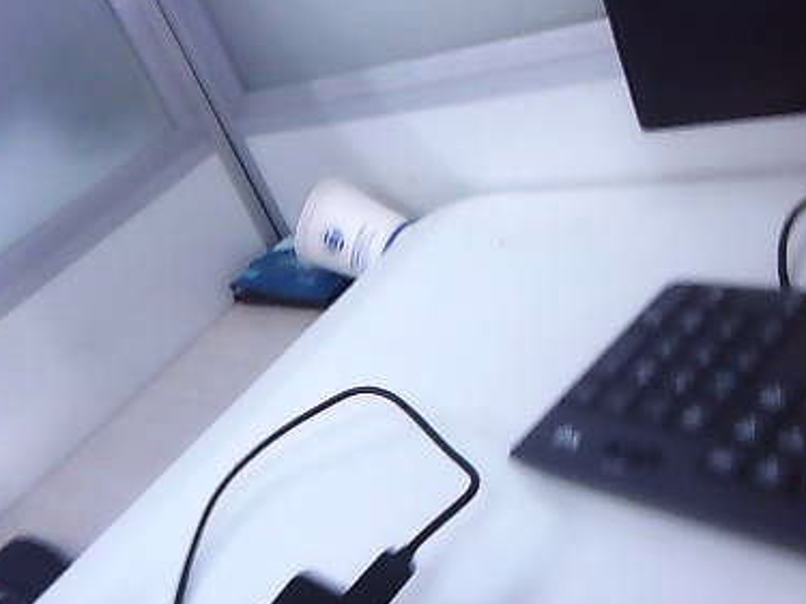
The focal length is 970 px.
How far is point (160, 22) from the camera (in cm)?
82.5
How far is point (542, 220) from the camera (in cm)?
65.6
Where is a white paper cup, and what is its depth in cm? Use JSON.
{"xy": [344, 233], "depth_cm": 76.8}
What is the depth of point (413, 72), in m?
0.714
